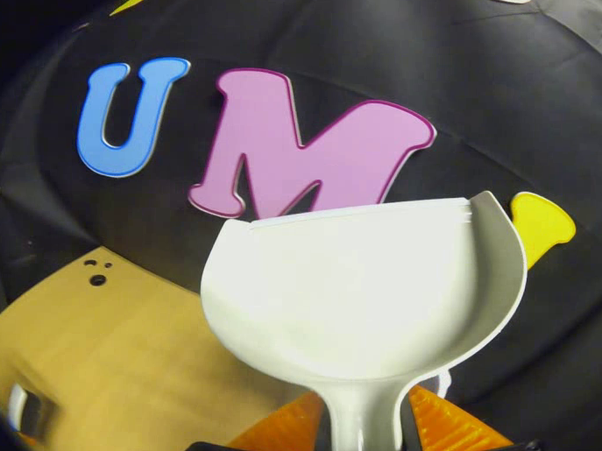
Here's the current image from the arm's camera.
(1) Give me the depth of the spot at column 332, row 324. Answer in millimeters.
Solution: 149 mm
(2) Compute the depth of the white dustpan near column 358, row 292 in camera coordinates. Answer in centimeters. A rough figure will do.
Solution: 16 cm
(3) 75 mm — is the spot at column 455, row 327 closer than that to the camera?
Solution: nope
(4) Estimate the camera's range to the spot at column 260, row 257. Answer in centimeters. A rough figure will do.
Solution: 19 cm
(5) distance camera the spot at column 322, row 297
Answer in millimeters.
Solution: 162 mm
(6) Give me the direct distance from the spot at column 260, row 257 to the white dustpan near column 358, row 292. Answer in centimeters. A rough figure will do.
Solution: 7 cm
